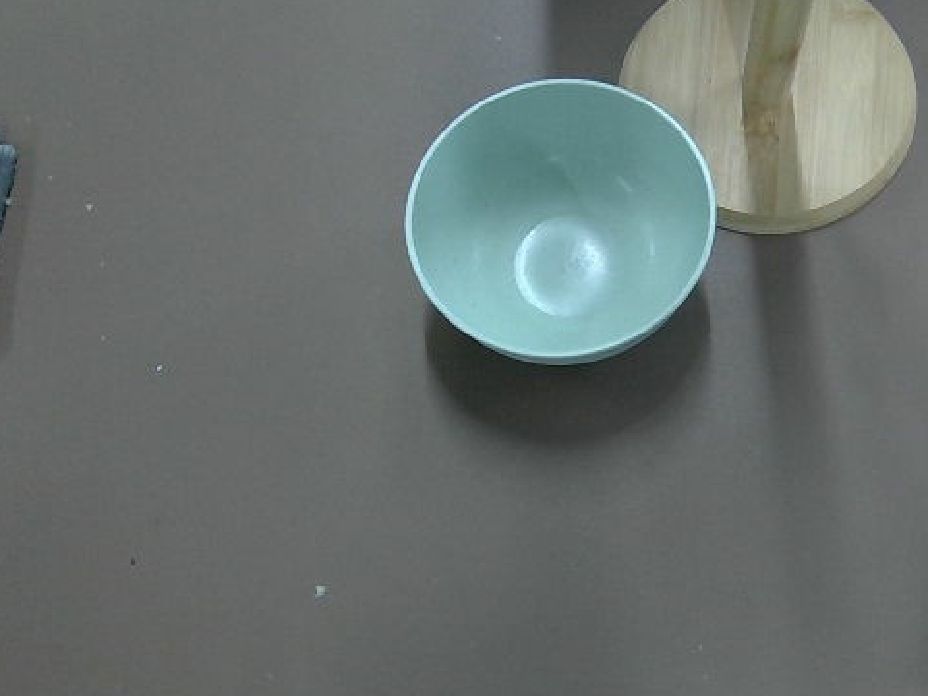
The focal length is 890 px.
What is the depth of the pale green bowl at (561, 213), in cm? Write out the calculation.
Physical size ≈ 13.3 cm
Edge pixels: (455, 325), (665, 115)
Size in pixels = √((665 - 455)² + (325 - 115)²) = 297 px
Depth = focal length × physical size / size in pixels = 890 × 13.3 / 297 = 39.9 cm
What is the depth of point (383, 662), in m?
0.389
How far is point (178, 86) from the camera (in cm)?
47.9
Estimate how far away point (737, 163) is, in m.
0.437
